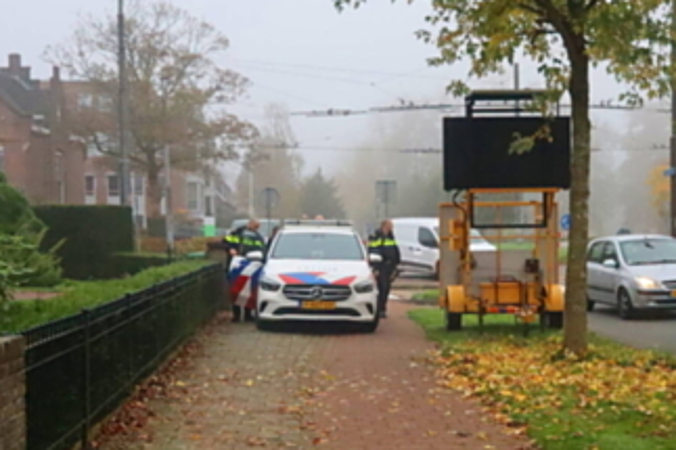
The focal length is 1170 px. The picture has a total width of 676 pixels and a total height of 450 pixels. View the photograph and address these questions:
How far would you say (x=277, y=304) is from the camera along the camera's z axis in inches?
706

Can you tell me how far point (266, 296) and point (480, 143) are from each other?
4.06m

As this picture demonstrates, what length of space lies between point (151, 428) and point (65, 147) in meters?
62.4

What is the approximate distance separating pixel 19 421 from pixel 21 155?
67.4m

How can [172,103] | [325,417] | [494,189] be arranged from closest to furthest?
[325,417]
[494,189]
[172,103]

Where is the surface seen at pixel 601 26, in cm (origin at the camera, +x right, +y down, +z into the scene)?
(284, -214, 1266)

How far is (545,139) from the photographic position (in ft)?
53.6

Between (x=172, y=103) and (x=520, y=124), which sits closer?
(x=520, y=124)

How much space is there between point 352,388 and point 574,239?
366 centimetres

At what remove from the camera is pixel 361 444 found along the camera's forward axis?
344 inches

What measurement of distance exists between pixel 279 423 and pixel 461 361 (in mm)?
4894

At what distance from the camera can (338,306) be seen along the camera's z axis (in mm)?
17856

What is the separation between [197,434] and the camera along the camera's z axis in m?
9.08

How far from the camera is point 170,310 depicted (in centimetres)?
1343

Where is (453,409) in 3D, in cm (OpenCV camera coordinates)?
(105, 168, 1058)

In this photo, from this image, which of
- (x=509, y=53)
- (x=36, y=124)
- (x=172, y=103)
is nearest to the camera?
(x=509, y=53)

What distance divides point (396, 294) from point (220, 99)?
30934 millimetres

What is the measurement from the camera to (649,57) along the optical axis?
13322 millimetres

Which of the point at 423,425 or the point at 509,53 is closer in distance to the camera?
the point at 423,425

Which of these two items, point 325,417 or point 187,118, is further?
point 187,118

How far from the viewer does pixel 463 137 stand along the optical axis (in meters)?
16.7

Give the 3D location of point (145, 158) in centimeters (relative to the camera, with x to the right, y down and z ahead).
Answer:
(-1013, -350, 6292)

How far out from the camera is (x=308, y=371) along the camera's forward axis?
13.3 m
